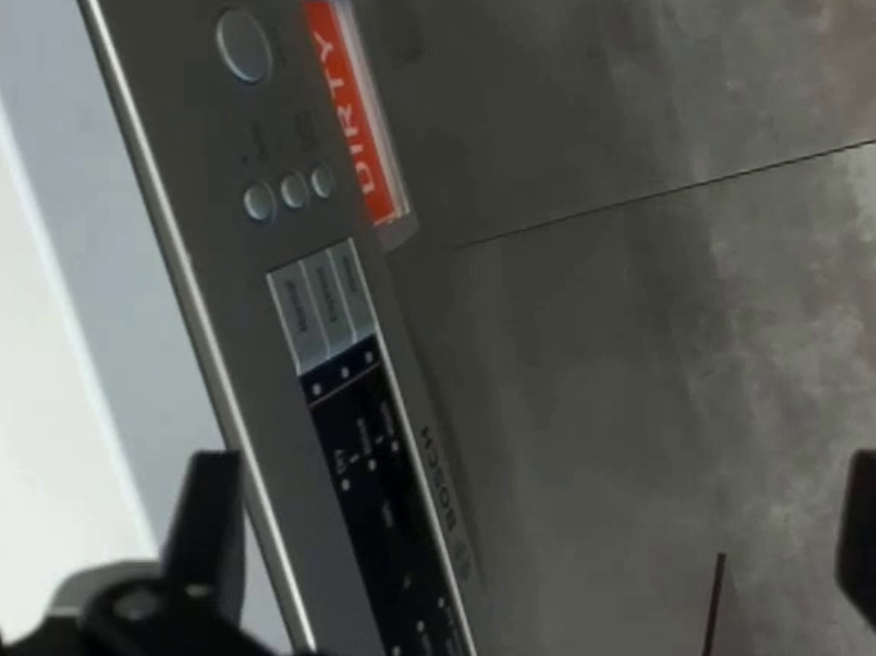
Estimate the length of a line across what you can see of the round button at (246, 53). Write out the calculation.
Physical span ≈ 2.1 cm
Edge pixels: (229, 9), (258, 81)
Span in pixels = √((258 - 229)² + (81 - 9)²) = 78 px
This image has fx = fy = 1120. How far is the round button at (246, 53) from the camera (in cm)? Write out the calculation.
Depth = focal length · physical span / span in pixels = 1120 · 2.1 / 78 = 30.2 cm
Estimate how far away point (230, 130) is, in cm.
29.4
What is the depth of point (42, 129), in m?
0.238
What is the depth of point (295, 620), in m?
0.292
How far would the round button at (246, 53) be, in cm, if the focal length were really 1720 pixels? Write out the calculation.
Depth = focal length · physical span / span in pixels = 1720 · 2.1 / 78 = 46.3 cm
